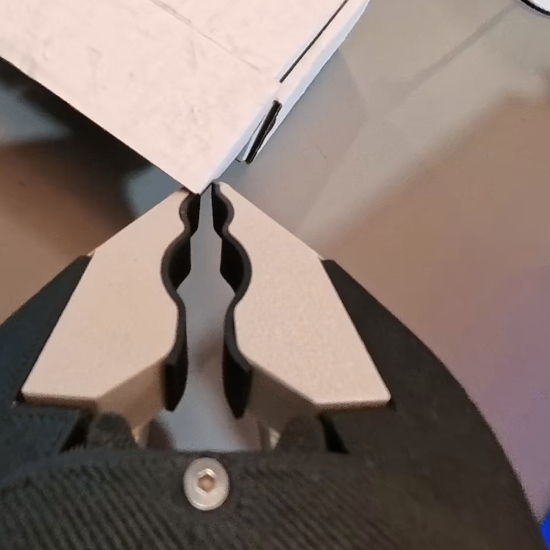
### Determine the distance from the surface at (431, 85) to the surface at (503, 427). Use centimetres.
18.2

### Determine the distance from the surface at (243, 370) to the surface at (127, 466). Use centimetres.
2.7

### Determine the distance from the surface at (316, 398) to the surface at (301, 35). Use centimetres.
13.3

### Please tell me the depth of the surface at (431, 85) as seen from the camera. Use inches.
9.3

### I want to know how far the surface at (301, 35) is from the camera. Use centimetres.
14.0

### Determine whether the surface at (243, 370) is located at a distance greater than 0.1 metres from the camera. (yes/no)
no

